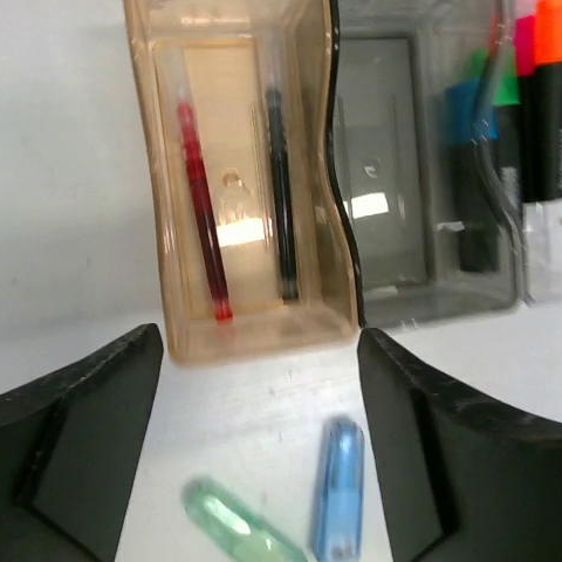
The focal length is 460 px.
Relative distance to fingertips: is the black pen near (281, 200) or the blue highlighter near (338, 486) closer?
the black pen

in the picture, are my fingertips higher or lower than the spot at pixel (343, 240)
lower

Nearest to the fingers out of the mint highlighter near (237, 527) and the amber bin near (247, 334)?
the amber bin

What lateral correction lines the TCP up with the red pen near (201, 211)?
1.3 inches to the left

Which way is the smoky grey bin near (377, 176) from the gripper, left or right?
right

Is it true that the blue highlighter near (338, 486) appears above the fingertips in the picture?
no

